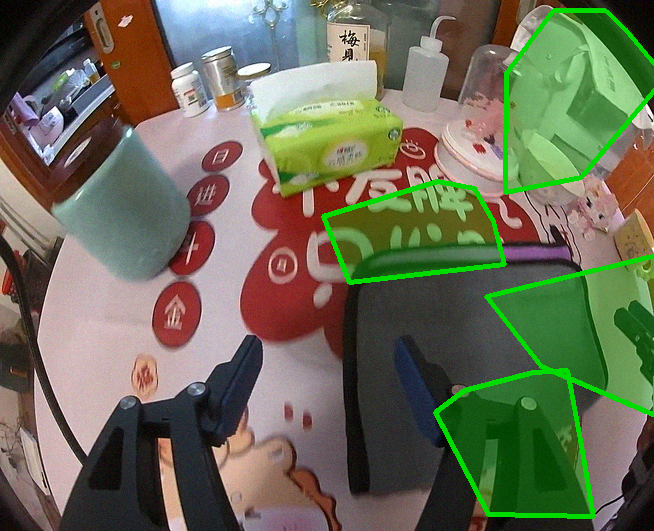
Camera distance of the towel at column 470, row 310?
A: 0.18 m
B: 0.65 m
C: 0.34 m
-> A: 0.18 m
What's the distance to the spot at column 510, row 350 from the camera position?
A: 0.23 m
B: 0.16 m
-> B: 0.16 m
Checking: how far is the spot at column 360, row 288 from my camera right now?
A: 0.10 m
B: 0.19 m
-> B: 0.19 m
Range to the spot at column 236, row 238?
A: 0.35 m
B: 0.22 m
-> B: 0.22 m
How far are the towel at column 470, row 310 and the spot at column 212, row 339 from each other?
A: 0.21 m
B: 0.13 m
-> A: 0.21 m
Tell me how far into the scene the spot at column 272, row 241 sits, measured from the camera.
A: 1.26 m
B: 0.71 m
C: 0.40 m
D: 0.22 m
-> D: 0.22 m
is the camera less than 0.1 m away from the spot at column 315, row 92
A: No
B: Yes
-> A: No
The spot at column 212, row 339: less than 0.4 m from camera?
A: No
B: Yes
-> B: Yes
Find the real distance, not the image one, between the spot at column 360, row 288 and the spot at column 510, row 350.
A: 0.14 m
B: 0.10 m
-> A: 0.14 m
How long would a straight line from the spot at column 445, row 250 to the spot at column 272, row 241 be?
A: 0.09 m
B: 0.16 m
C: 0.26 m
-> B: 0.16 m
